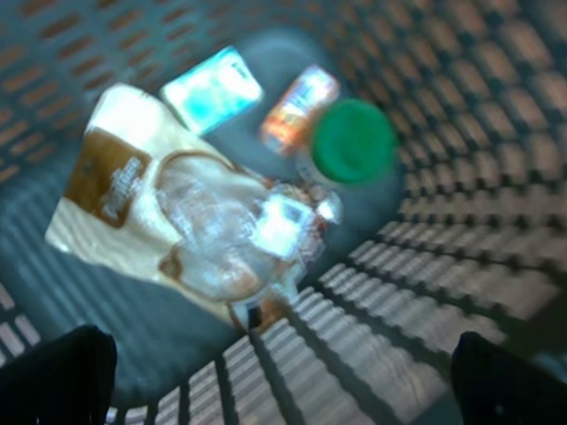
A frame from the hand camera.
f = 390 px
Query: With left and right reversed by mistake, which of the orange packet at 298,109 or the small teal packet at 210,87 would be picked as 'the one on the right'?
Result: The small teal packet
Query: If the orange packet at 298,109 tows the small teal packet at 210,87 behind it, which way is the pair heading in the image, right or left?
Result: Right
